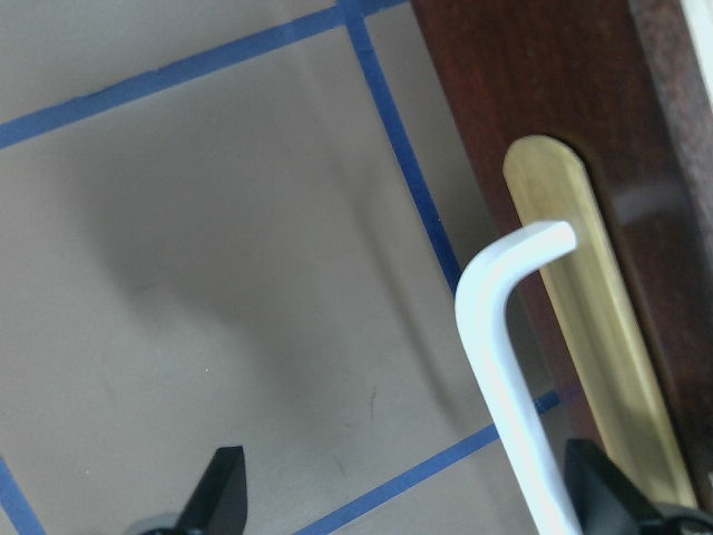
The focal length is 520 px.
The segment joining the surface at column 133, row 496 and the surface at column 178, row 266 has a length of 4.5 in.
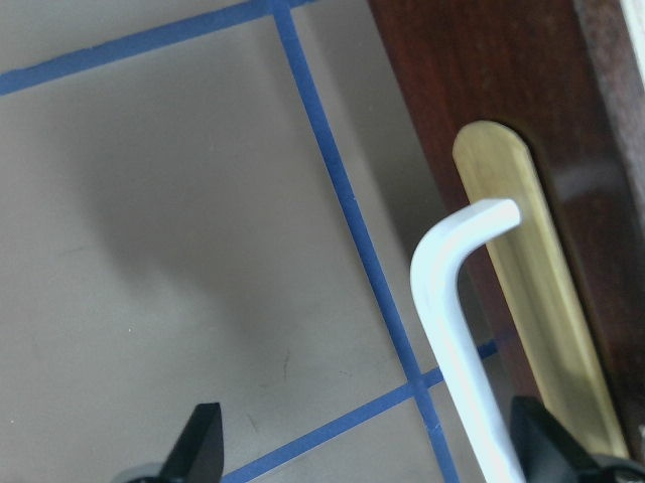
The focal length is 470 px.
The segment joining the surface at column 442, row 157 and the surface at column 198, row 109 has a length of 5.8 in.
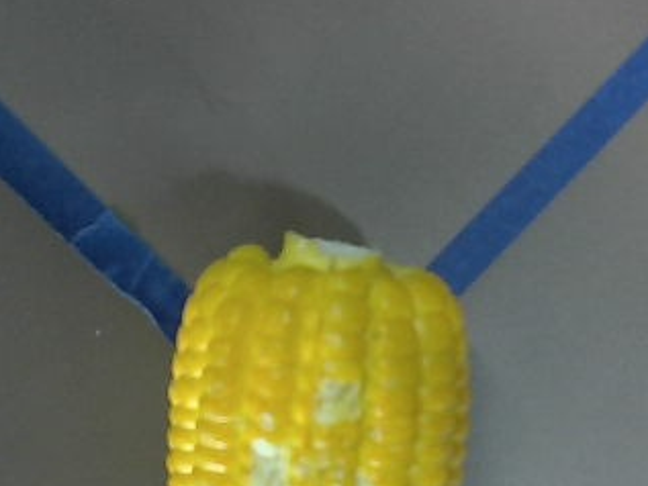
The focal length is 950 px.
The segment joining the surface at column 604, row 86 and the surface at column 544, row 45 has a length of 0.6 in.
